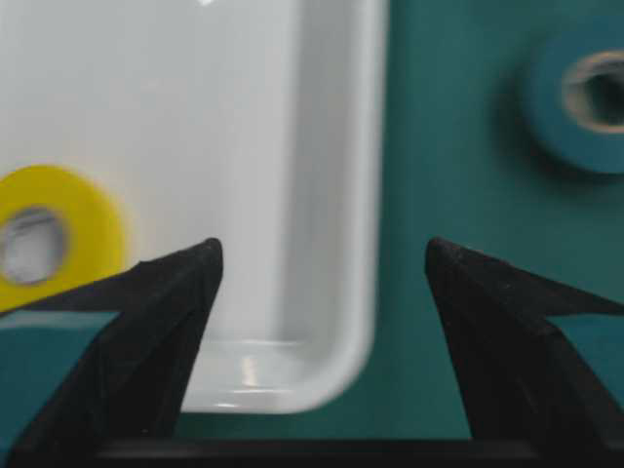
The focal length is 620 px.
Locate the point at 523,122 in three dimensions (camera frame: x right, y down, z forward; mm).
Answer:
(99, -48, 279)

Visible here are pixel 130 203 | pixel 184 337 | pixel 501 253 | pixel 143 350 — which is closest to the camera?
pixel 143 350

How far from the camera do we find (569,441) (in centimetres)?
8.5

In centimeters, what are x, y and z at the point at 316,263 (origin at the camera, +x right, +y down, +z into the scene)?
(0.6, 1.5, 27.7)

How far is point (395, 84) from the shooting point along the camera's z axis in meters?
0.29

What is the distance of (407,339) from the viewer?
268 millimetres

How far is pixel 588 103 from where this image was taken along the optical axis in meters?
0.28

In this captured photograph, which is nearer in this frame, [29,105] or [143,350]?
[143,350]

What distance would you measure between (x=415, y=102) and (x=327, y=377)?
13.3 centimetres

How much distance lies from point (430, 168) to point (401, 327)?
73mm

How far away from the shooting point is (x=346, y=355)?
233 millimetres

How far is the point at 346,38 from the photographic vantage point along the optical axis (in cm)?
27.6

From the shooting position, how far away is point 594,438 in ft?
0.28

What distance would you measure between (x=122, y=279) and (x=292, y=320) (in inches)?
6.08

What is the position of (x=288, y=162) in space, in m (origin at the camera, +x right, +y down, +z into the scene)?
(-0.007, -0.031, 0.289)

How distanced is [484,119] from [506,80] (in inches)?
0.84

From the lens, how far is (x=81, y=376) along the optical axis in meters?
0.09

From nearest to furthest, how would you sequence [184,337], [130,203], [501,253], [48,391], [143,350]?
[48,391] → [143,350] → [184,337] → [501,253] → [130,203]

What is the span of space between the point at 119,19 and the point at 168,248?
12.3 cm

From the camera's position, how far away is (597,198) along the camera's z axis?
26.9 cm

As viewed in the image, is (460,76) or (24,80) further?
(24,80)

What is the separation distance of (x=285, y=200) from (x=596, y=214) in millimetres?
136

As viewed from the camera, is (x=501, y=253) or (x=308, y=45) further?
(x=308, y=45)
